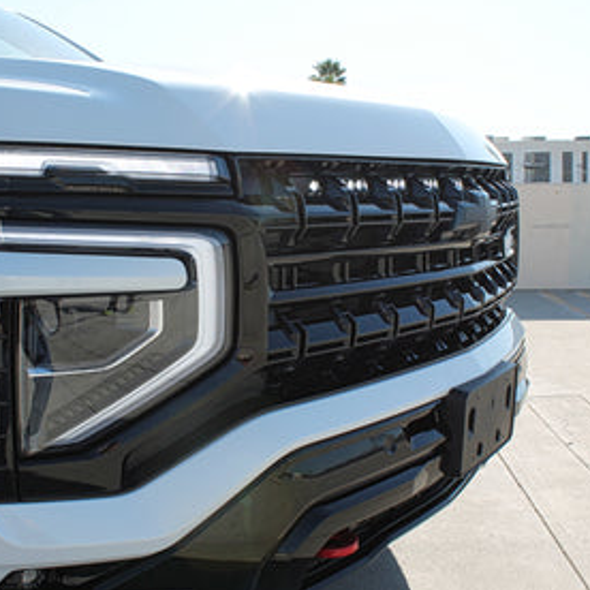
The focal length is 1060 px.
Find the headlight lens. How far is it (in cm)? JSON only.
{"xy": [69, 163], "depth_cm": 150.2}
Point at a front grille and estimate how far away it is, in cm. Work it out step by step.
Position in the image: (377, 266)
Edge pixels: (270, 291), (516, 229)
Apparent size = sqrt((516 - 270)^2 + (291 - 229)^2) = 254 px
Actual size ≈ 43.3 cm
Depth = focal length * actual size / apparent size = 1060 * 43.3 / 254 = 180.7 cm
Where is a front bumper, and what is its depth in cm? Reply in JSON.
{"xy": [50, 535], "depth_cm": 152.5}
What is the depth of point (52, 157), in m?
1.499
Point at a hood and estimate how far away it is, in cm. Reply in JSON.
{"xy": [152, 114], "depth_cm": 156.8}
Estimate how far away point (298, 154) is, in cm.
167.3
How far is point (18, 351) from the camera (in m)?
1.494
